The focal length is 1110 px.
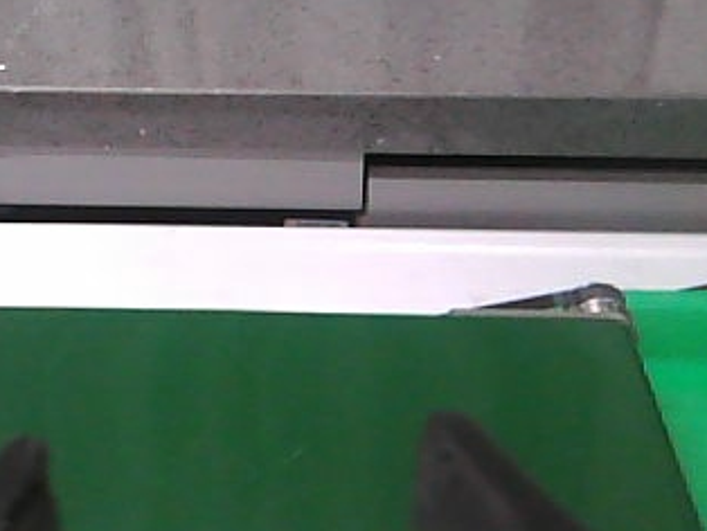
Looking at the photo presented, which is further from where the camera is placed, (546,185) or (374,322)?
(546,185)

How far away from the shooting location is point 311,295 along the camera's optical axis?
2.046 feet

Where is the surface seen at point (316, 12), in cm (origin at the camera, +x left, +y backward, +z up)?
(2.4, -72.0, 16.6)

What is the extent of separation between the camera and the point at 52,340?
0.474 metres

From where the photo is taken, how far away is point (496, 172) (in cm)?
67.4

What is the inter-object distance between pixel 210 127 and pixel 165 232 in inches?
3.10

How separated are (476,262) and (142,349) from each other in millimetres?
249

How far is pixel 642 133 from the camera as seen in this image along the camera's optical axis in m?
0.638

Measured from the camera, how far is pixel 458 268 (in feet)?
2.136

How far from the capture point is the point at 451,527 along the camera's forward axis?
98 mm

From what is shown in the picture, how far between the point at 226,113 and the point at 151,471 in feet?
0.878

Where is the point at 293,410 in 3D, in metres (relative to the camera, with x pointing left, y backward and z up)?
(0.024, -0.448, -0.058)

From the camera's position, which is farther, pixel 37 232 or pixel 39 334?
pixel 37 232

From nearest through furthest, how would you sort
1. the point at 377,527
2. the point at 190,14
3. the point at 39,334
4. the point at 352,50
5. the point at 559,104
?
the point at 377,527 < the point at 39,334 < the point at 559,104 < the point at 352,50 < the point at 190,14

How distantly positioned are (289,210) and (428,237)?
0.282 ft

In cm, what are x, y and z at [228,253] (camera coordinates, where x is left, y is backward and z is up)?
(7.4, -65.6, 0.7)

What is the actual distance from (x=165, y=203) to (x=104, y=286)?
0.077m

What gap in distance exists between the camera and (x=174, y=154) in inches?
25.55

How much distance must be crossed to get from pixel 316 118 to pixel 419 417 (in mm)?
236

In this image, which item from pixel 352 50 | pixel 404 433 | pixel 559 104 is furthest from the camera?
pixel 352 50

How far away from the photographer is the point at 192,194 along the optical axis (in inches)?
26.47

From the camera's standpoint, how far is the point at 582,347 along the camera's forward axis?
0.486 metres

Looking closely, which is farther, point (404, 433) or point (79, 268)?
point (79, 268)
